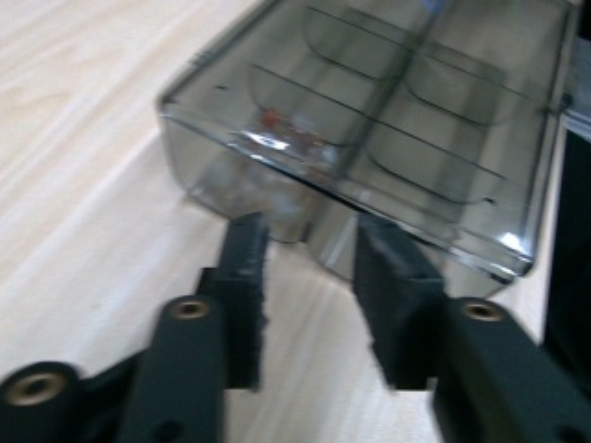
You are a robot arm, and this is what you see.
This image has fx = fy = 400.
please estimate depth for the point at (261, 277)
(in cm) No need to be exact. 9 cm from the camera.
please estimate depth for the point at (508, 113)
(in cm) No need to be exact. 23 cm from the camera.
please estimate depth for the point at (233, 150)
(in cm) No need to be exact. 13 cm from the camera.
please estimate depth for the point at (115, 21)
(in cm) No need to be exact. 22 cm from the camera.
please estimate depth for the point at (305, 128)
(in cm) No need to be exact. 20 cm from the camera.
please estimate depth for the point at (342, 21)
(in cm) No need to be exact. 26 cm from the camera.
